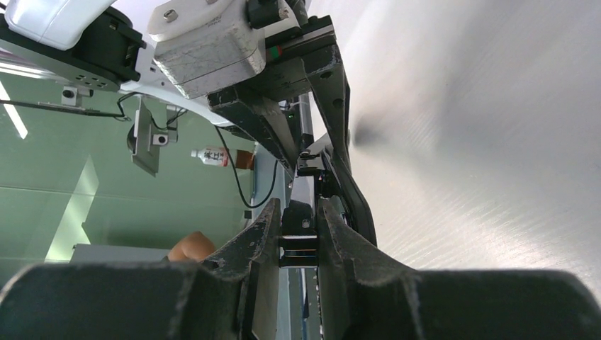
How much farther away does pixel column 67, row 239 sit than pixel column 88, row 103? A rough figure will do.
Roughly 69 cm.

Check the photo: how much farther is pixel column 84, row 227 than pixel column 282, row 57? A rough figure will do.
Roughly 148 cm.

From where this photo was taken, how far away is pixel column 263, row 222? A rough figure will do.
Roughly 11 cm.

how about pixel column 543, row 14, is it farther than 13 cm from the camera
Yes.

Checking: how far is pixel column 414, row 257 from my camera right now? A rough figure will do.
Roughly 25 cm.

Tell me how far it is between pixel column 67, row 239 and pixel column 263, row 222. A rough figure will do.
Roughly 202 cm.

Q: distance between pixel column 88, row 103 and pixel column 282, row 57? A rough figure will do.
Roughly 104 cm.

